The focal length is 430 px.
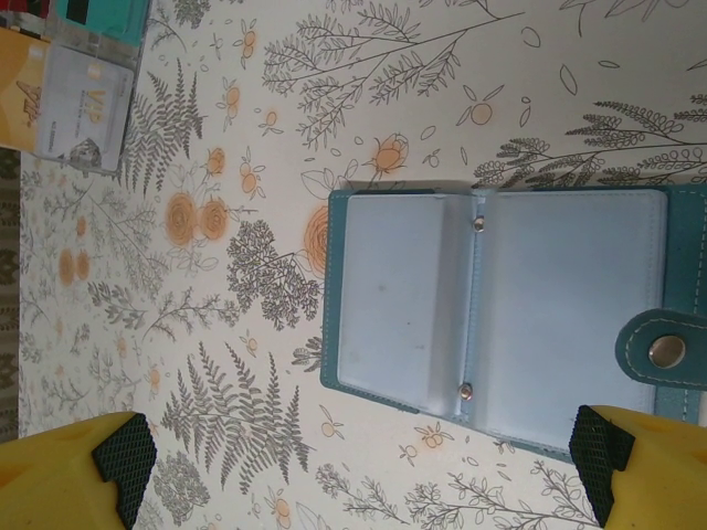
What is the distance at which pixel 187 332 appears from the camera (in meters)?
0.32

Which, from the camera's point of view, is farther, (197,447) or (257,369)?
(197,447)

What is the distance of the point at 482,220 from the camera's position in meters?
0.18

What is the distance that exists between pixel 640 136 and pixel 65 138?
15.61 inches

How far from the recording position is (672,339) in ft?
0.38

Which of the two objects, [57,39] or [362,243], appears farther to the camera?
[57,39]

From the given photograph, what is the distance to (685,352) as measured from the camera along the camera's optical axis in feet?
0.38

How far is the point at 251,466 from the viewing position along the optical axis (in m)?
0.28

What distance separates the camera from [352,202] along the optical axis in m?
0.21

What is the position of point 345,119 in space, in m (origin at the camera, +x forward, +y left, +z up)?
(0.228, 0.006, 0.077)

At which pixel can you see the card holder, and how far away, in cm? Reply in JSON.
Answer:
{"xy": [497, 309], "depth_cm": 17.3}

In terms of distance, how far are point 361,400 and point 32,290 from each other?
1.575 ft

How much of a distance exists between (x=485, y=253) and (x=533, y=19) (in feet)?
0.32

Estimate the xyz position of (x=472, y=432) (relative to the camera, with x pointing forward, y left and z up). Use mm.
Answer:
(188, -51, -73)

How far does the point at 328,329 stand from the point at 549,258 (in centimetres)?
11.4

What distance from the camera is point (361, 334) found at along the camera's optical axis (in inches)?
8.32

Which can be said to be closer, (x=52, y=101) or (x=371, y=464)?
(x=371, y=464)

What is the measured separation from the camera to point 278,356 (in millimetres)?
260
